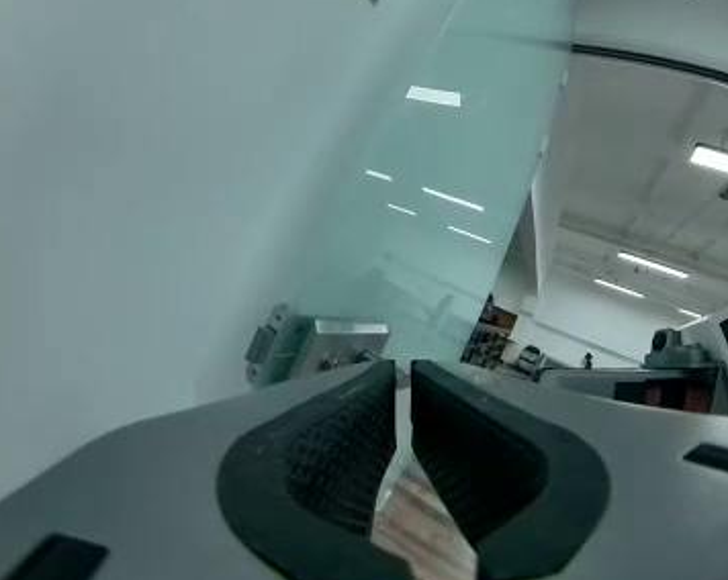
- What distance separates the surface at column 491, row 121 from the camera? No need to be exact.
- 22 in
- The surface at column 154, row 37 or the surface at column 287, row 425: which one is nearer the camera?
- The surface at column 287, row 425
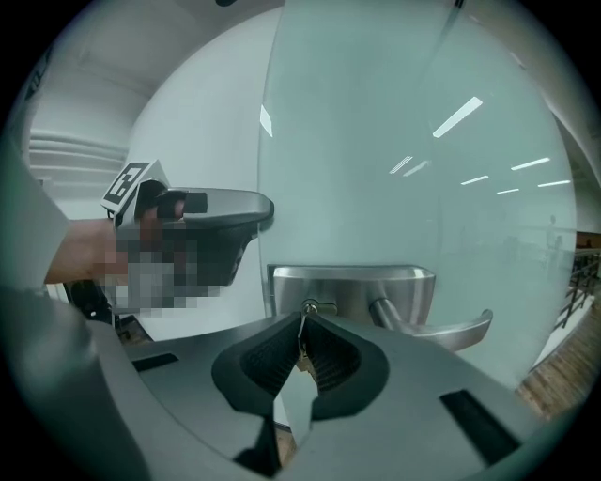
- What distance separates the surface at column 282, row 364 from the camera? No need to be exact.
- 3 in
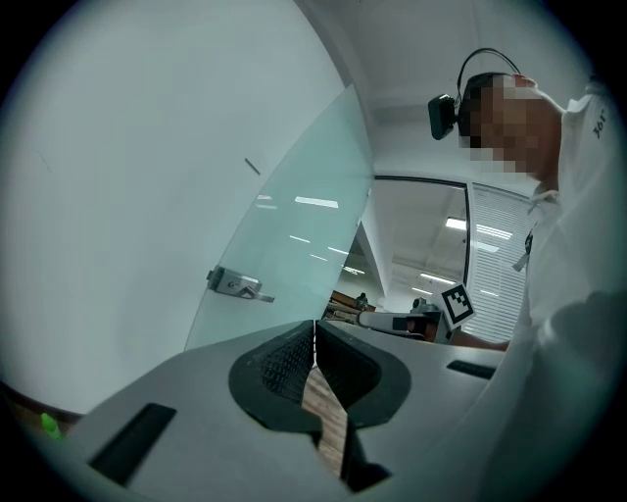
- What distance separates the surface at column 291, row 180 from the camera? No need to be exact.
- 24 in
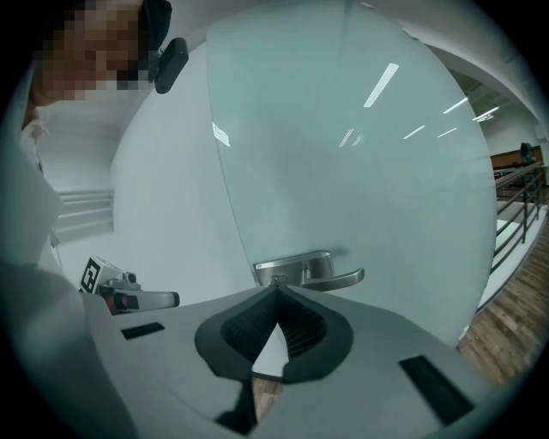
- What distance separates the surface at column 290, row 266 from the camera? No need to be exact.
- 11 in
